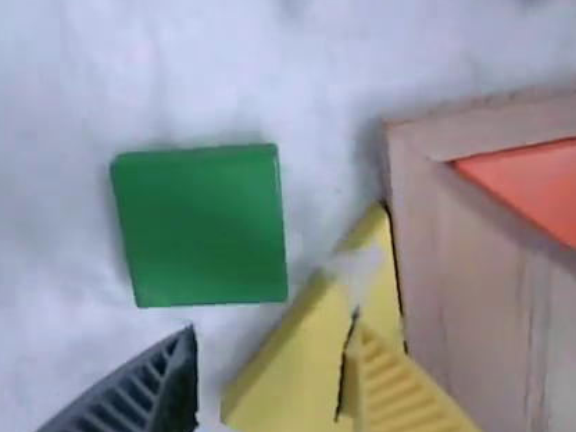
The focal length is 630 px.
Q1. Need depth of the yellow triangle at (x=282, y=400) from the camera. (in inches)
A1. 6.3 inches

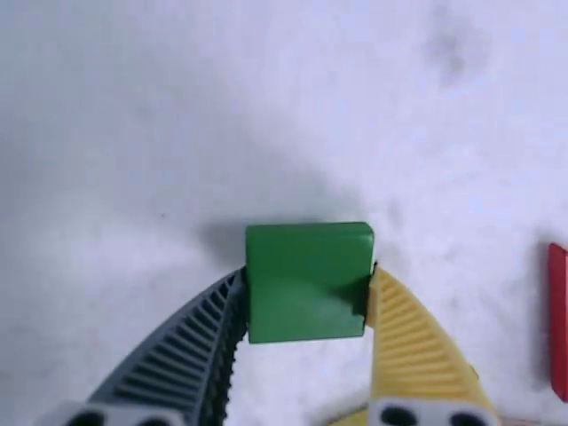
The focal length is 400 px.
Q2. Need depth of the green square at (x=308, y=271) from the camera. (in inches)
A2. 4.6 inches

